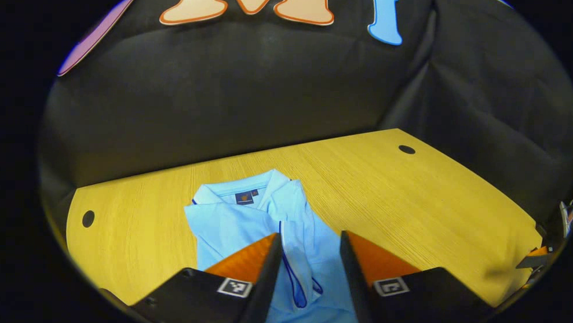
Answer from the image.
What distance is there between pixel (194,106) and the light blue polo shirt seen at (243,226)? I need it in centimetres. 25 cm
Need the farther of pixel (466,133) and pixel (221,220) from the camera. pixel (466,133)
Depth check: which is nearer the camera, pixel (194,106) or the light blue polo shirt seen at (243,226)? the light blue polo shirt seen at (243,226)
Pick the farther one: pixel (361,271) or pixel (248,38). pixel (248,38)
